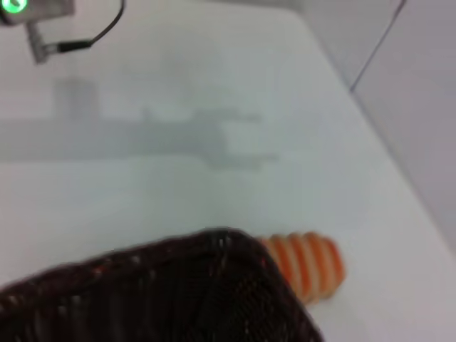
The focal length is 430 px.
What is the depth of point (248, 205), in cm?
44.6
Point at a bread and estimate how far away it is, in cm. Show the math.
Location: (308, 259)
Opposite edges: (292, 233), (331, 294)
Apparent size = sqrt((331 - 292)^2 + (294 - 233)^2) = 72 px
Real size: about 6.2 cm
Depth = focal length * real size / apparent size = 430 * 6.2 / 72 = 37.0 cm
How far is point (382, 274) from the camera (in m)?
0.433
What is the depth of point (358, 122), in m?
0.591
